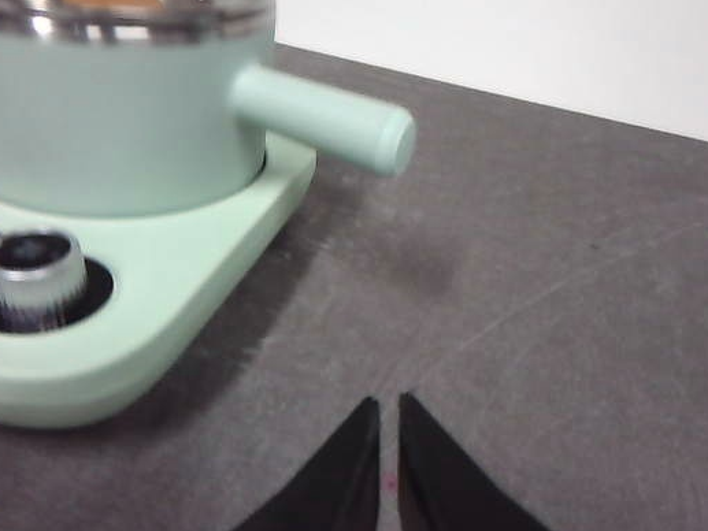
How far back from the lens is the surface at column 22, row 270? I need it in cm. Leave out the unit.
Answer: 22.2
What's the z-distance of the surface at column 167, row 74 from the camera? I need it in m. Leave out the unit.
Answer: 0.259
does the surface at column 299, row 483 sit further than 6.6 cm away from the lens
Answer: Yes
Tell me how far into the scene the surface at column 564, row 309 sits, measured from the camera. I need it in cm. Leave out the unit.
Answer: 37.2
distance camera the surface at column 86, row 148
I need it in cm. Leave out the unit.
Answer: 26.6
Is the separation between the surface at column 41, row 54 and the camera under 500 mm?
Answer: Yes
